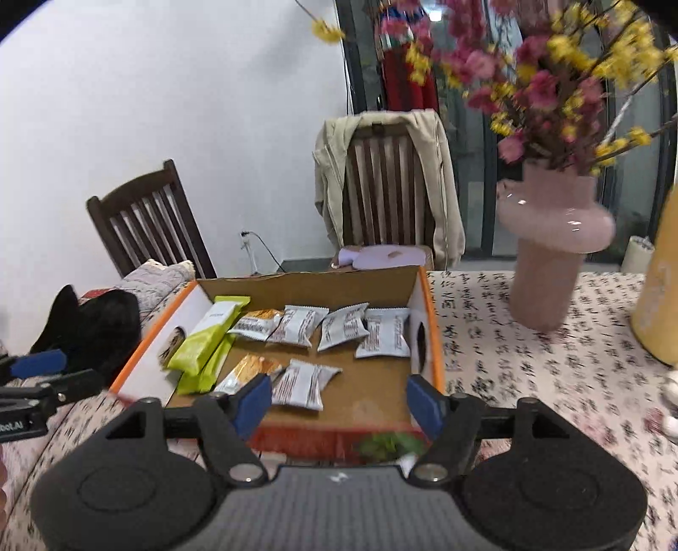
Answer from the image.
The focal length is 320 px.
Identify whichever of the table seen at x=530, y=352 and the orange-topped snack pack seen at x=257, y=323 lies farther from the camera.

orange-topped snack pack

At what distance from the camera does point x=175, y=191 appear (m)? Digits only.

0.968

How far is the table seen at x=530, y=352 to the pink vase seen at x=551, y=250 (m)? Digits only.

0.119

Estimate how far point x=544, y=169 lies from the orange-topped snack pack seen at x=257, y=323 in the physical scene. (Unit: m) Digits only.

0.377

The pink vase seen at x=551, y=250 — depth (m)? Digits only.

0.287

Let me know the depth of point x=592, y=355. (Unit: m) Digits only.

0.289

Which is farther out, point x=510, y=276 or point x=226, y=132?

point x=226, y=132

